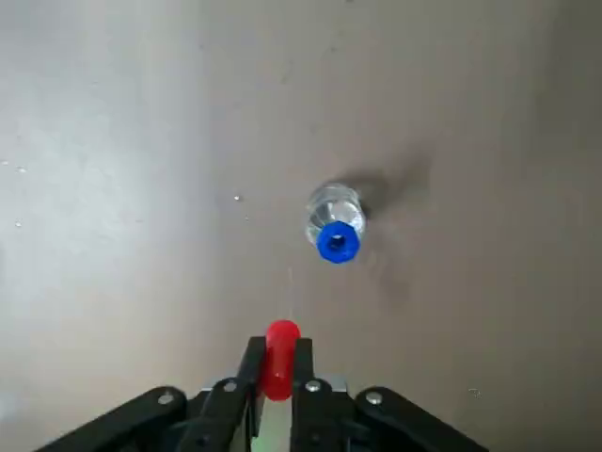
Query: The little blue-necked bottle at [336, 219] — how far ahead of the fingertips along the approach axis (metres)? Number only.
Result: 0.178
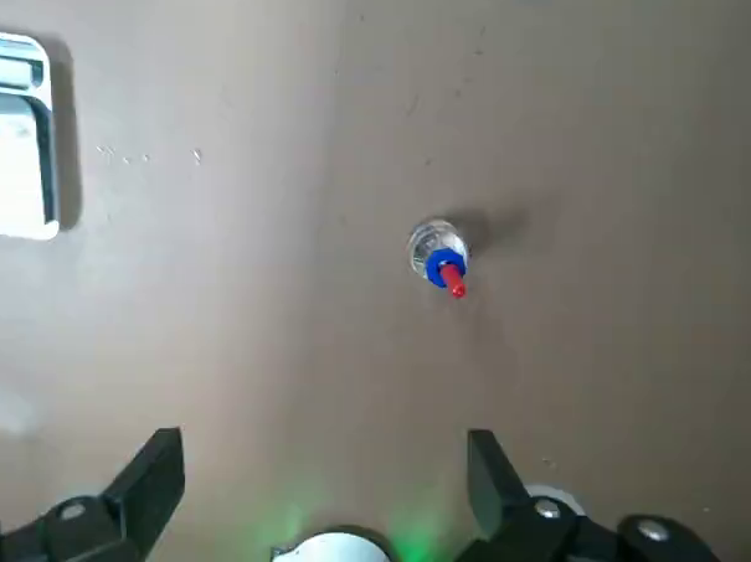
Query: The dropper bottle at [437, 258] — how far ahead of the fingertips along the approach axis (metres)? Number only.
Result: 0.281
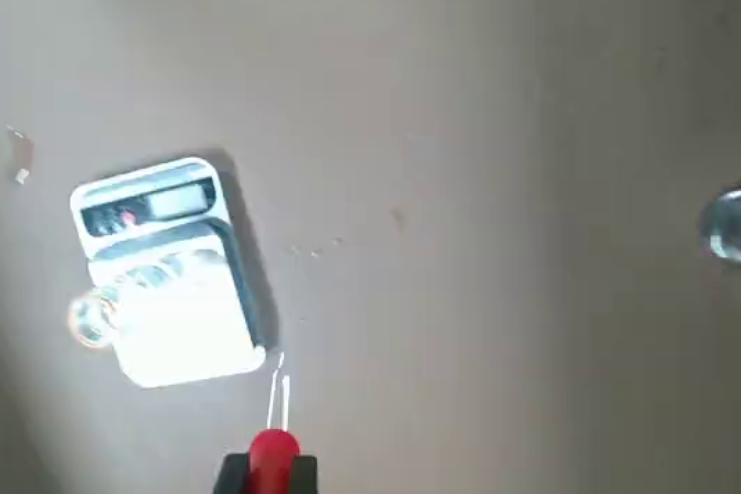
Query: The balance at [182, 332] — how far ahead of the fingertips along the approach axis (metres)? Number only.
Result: 0.352
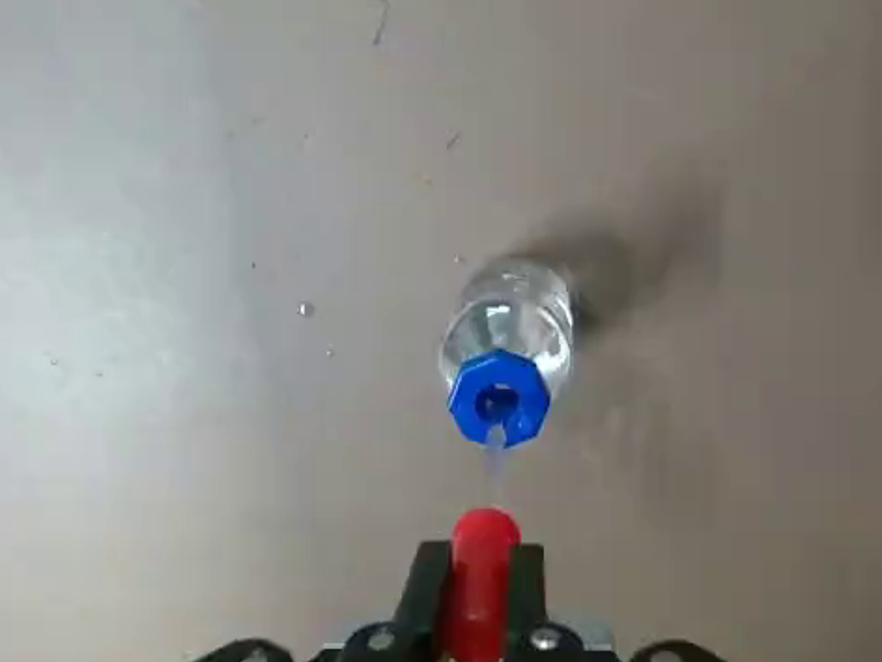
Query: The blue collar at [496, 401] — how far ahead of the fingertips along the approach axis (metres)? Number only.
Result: 0.111
